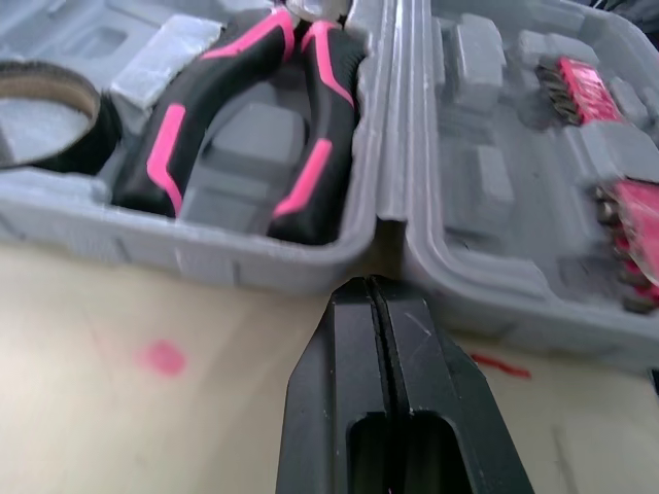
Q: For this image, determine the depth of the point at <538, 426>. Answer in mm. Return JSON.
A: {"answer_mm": 86}
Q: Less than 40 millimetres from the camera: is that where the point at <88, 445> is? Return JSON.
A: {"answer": false}
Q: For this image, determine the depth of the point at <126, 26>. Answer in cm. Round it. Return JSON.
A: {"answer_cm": 13}
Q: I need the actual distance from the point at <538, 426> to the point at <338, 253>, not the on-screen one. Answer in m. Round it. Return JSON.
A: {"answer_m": 0.06}
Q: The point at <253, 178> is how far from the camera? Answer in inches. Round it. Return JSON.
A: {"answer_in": 4}
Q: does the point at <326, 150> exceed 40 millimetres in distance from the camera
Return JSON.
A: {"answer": true}
